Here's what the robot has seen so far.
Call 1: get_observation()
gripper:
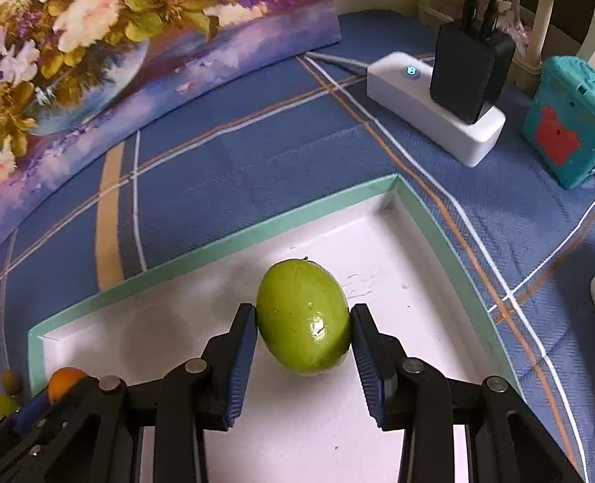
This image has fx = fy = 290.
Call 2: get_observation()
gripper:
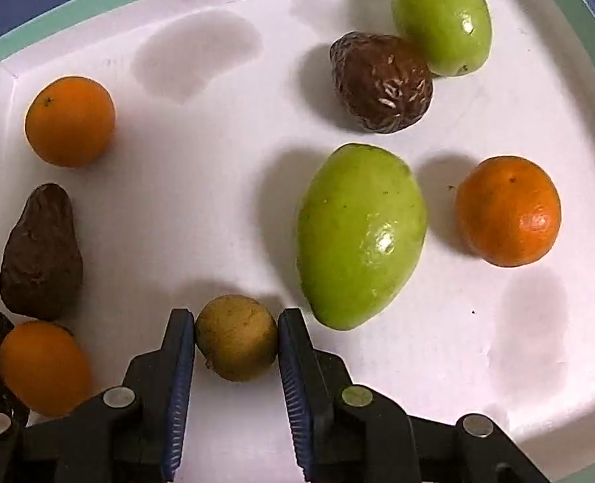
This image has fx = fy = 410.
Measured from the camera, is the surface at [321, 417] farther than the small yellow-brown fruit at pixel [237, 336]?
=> no
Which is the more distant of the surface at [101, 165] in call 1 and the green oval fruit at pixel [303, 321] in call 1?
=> The surface at [101, 165] in call 1, I'd say.
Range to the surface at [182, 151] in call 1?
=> Roughly 22.8cm from the viewpoint.
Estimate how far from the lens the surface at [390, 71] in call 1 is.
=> Around 19.5cm.
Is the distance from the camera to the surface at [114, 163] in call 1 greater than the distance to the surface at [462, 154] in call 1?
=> yes
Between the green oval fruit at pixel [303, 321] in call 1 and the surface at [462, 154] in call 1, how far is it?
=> ~16.3cm
